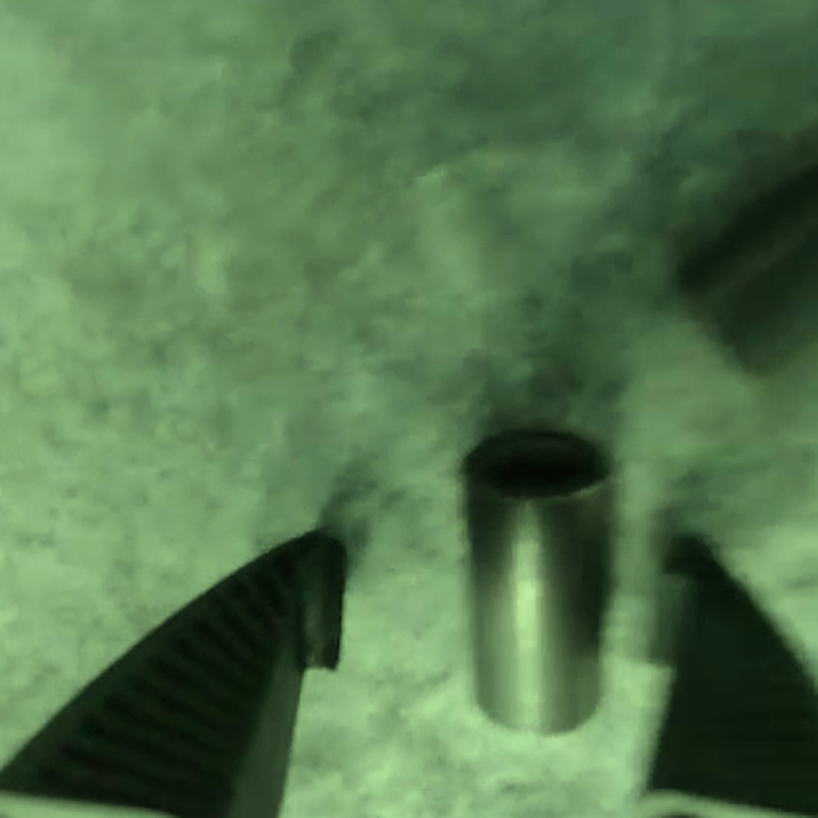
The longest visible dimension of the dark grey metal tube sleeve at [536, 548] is forty-two millimetres.
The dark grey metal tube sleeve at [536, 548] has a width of nineteen millimetres.
